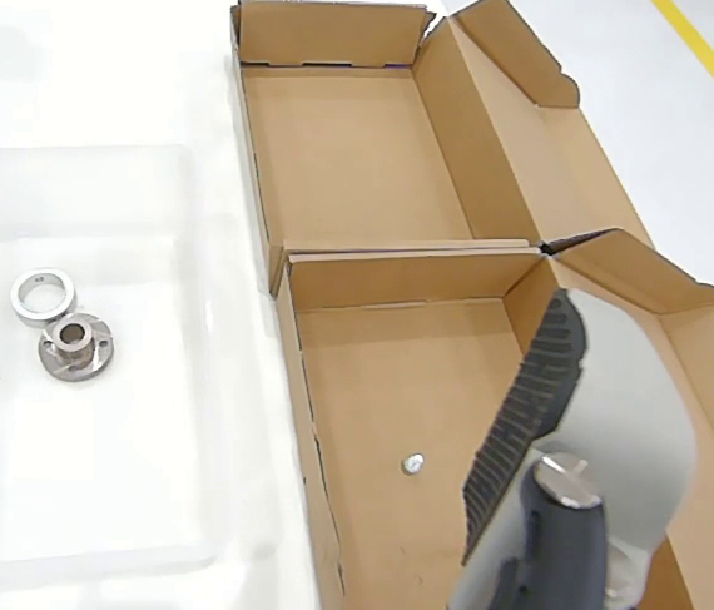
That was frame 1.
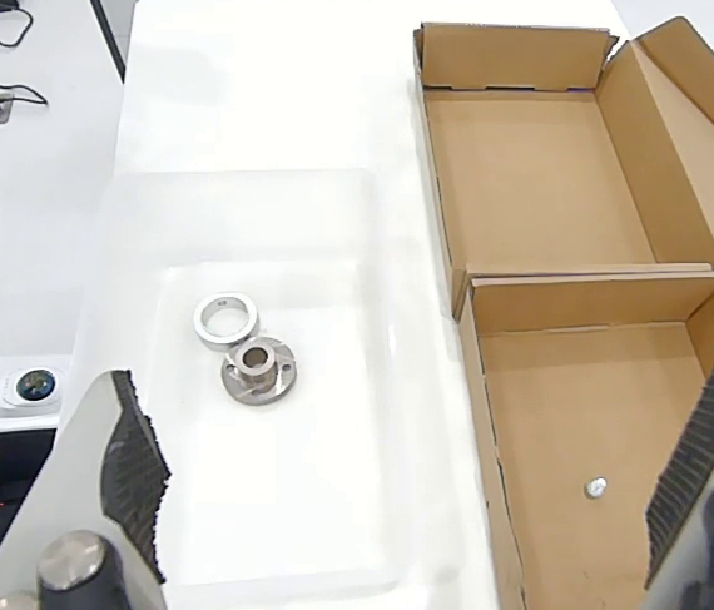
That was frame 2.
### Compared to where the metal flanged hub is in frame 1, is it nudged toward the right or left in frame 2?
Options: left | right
right

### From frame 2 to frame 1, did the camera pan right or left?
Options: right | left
right

